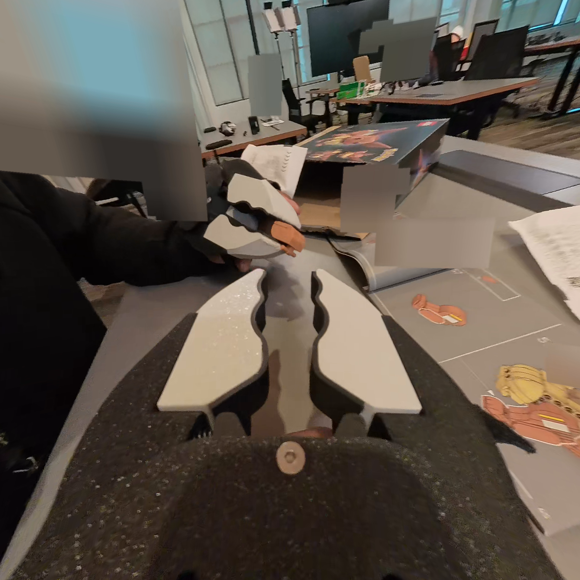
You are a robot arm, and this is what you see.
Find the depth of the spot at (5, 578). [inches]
5.6in

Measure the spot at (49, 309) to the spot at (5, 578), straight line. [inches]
7.5in

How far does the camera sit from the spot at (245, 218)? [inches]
9.6in

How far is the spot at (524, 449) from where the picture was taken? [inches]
5.6in

